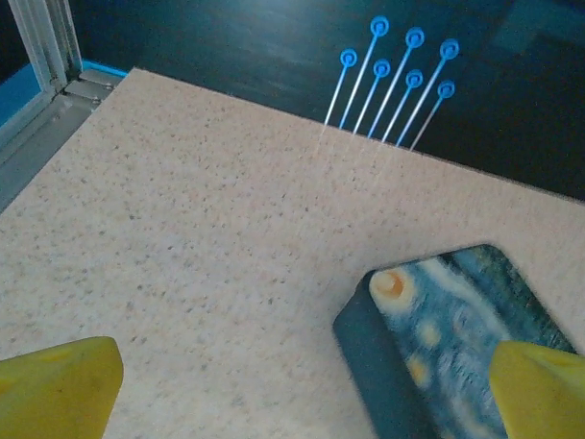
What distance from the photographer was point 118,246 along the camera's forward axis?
0.964 ft

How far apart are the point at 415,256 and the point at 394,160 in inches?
5.20

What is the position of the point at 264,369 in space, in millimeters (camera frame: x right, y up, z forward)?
(-19, -105, 261)

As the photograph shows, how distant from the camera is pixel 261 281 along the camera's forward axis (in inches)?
11.89

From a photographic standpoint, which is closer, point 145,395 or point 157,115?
point 145,395

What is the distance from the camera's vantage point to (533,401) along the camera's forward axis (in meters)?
0.076

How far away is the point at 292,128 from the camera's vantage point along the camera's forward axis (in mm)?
428

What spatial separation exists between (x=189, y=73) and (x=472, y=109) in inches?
12.79

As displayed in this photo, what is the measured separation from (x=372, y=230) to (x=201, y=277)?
167mm

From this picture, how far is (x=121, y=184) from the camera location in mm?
330

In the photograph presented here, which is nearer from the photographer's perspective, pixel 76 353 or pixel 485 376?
pixel 76 353

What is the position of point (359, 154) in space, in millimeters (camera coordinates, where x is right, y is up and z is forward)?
(77, 74, 427)

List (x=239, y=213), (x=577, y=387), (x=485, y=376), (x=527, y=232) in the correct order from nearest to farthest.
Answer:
(x=577, y=387) → (x=485, y=376) → (x=239, y=213) → (x=527, y=232)

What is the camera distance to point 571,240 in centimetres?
41.9

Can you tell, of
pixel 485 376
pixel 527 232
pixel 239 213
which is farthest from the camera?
pixel 527 232

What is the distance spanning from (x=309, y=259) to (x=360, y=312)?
0.297 ft

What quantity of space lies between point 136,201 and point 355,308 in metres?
0.206

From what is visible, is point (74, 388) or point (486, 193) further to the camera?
point (486, 193)

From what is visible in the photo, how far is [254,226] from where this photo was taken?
1.094ft

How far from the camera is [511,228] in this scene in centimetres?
40.9

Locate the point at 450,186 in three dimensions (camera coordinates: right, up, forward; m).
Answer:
(0.182, 0.038, 0.428)

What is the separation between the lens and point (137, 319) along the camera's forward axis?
0.864 feet

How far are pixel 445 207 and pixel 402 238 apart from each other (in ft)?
0.257
